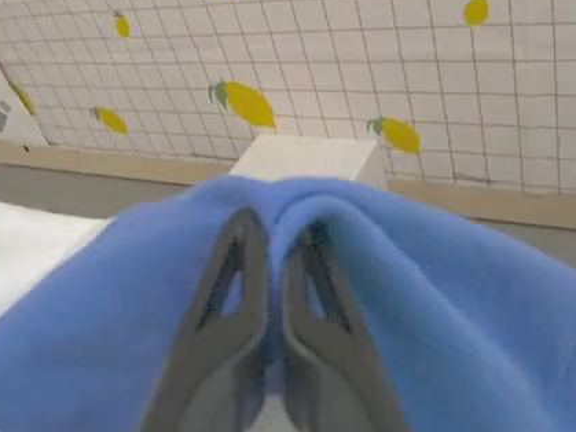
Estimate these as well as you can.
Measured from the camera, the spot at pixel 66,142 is 142.9 centimeters away.
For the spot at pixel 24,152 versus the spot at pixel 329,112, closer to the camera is the spot at pixel 329,112.
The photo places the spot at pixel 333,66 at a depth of 98.1 centimeters.
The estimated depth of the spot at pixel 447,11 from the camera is 84.5 centimeters.
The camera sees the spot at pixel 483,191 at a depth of 102.1 centimeters.
